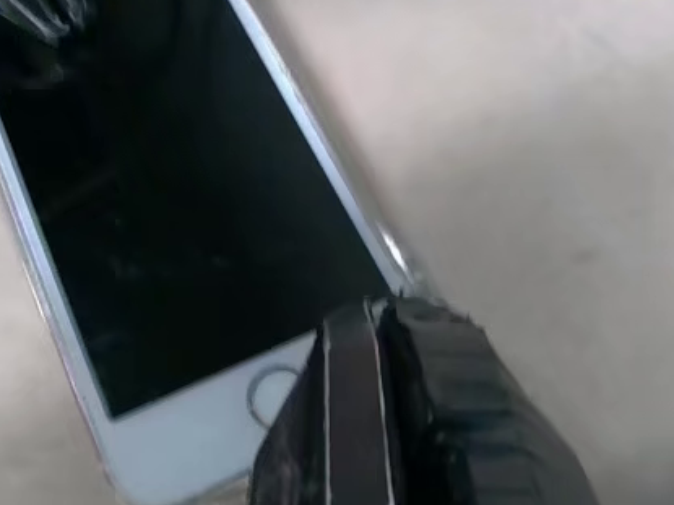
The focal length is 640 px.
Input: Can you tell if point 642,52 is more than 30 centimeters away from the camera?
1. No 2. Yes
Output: 1
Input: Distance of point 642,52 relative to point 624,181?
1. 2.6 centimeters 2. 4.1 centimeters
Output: 1
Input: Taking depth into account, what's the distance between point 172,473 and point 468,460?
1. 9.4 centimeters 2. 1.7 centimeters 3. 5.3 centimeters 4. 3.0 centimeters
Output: 3
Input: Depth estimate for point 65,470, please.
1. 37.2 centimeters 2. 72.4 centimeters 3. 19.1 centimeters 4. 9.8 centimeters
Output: 4
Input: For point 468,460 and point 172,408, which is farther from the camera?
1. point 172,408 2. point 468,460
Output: 1
